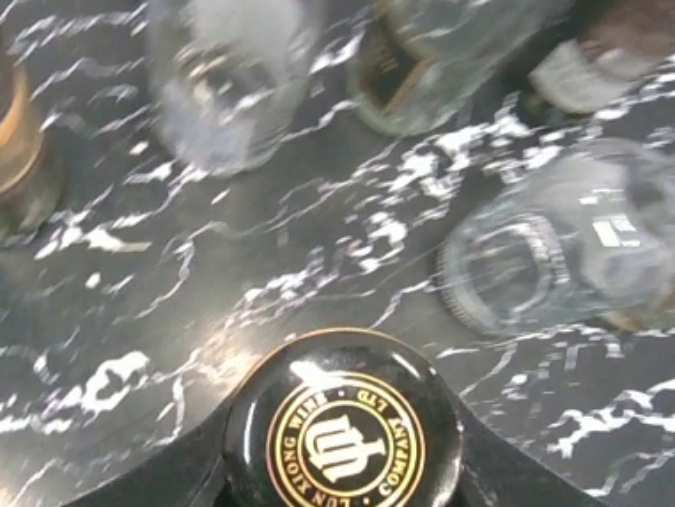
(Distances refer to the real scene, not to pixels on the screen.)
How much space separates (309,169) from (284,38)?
0.516 ft

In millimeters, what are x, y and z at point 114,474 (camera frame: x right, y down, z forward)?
(-132, 130, 404)

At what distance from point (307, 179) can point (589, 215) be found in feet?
0.64

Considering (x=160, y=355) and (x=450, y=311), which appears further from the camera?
(x=450, y=311)

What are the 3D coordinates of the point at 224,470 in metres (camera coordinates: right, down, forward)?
(-0.015, 0.029, 0.092)

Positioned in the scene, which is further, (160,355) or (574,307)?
(160,355)

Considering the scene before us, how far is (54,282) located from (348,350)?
1.200ft

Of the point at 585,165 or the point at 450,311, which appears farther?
the point at 450,311

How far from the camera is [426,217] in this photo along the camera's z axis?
48.9 centimetres

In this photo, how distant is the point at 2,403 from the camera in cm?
40.0

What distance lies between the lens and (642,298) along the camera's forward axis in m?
0.36

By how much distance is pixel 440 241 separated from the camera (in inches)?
19.24

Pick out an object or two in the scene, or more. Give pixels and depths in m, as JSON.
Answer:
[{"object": "black gold-printed cap", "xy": [344, 447], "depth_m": 0.091}]

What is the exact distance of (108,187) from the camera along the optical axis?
1.455 ft

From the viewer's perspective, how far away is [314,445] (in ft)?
0.30

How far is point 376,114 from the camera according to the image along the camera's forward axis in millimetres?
475

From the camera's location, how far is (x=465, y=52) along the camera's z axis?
15.17 inches

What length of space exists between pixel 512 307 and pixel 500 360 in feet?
0.23
